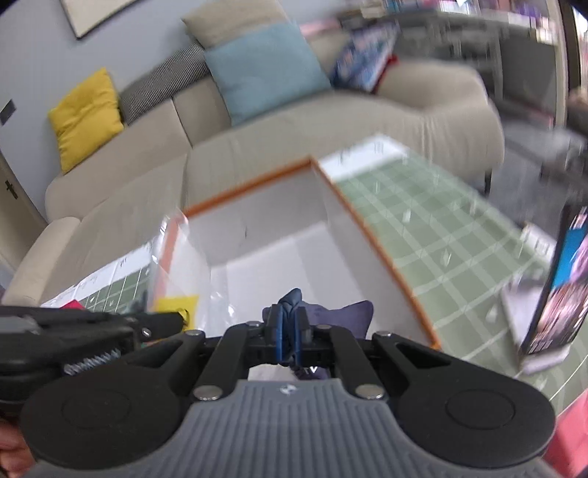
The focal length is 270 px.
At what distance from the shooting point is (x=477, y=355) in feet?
0.678

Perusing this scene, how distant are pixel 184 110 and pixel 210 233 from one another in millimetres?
956

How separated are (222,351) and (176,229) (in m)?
0.310

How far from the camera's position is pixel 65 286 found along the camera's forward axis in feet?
2.034

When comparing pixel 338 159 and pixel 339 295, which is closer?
pixel 339 295

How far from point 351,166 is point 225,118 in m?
0.771

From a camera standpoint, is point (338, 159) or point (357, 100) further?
point (357, 100)

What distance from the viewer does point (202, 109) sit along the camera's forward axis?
1042mm

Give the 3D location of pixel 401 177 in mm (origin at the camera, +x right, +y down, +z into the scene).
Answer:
(192, -123, 443)

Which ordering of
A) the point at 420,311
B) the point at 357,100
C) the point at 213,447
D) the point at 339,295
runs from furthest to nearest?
the point at 357,100 → the point at 339,295 → the point at 420,311 → the point at 213,447

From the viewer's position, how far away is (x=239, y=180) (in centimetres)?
64.3

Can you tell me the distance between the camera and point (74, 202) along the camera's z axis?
1079 mm

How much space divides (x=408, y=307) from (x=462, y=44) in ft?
6.038

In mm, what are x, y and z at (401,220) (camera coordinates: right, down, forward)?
(157, -40, 371)

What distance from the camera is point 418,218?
0.359 metres

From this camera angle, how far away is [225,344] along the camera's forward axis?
0.081 meters

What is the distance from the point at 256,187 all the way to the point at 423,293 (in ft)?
0.792

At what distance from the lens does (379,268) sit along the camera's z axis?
21.6 cm

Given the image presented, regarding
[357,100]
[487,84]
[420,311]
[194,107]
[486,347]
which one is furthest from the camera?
[487,84]

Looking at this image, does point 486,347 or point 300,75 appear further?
point 300,75

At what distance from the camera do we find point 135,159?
1.067 metres

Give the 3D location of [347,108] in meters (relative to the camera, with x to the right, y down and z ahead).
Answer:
(0.176, -0.436, 0.771)

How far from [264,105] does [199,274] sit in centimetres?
80.6
